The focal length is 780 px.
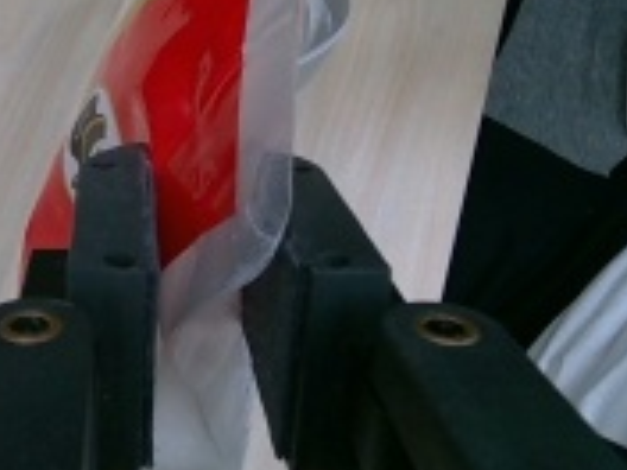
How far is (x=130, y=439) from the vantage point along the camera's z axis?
0.289 feet

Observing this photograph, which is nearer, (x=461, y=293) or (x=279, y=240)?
(x=279, y=240)

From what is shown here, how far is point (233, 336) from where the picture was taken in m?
0.111

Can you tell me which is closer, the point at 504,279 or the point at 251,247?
the point at 251,247

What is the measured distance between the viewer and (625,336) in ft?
1.455

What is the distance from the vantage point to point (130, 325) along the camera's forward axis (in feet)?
0.277

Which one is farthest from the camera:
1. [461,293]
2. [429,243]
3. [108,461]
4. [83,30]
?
[461,293]

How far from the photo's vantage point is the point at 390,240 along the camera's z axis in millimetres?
395

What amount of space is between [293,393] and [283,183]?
2.6 centimetres

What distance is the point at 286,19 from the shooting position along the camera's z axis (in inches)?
4.09

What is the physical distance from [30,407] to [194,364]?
49 mm

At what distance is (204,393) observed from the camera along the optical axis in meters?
0.117

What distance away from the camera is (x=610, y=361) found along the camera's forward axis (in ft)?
1.423

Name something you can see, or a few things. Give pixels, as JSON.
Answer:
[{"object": "film", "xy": [194, 169]}]

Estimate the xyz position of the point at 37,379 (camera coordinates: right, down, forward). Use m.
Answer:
(-0.025, 0.013, 0.067)

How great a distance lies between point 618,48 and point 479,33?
0.964m

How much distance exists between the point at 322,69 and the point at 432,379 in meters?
0.350

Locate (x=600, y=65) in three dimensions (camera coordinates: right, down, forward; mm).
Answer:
(427, -261, 1297)
